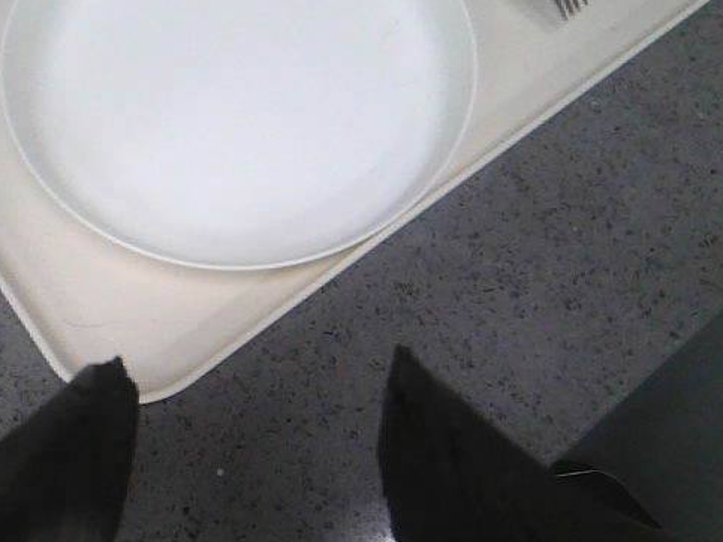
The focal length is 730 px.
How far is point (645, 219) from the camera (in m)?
0.29
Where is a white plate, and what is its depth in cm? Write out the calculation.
Pixel: (235, 95)
Edges: (5, 96), (472, 96)
Apparent span = 472 - 5 = 467 px
Actual span ~ 18.3 cm
Depth = focal length * actual span / apparent span = 730 * 18.3 / 467 = 28.6 cm
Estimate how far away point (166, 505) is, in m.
0.25
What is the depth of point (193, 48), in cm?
31.4
